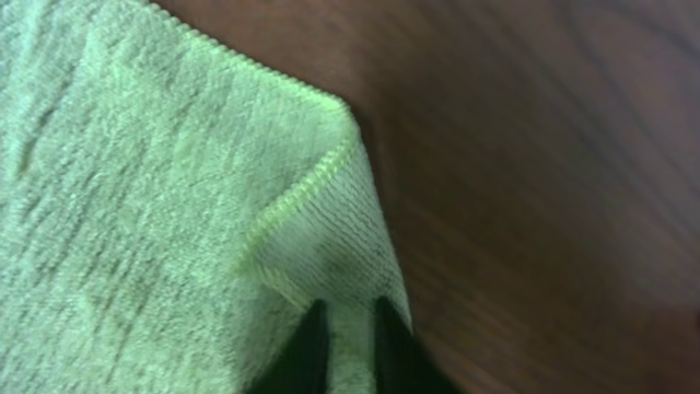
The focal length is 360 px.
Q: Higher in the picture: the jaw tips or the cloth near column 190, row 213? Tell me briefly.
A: The cloth near column 190, row 213 is higher in the picture.
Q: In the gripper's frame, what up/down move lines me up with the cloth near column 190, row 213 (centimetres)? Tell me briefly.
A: Go 2.2 centimetres up.
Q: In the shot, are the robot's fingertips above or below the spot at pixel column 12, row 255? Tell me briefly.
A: The robot's fingertips appear below the spot at pixel column 12, row 255 in the shot.
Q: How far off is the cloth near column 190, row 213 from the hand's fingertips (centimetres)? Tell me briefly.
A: It's 5.6 centimetres.
